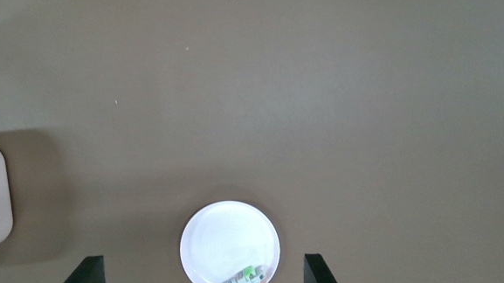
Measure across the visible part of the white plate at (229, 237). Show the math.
Actual span ≈ 18.3 cm
Opposite edges: (182, 264), (275, 232)
Span in the image = √((275 - 182)² + (264 - 232)²) = 98 px
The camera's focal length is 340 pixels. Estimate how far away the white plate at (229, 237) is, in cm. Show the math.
Distance from the camera = focal length × actual span / span in the image = 340 × 18.3 / 98 = 63.5 cm
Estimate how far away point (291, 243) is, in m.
0.64
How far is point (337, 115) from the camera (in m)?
0.63
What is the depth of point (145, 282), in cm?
64.6
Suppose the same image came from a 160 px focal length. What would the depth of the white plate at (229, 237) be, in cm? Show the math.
Distance from the camera = focal length × actual span / span in the image = 160 × 18.3 / 98 = 29.9 cm
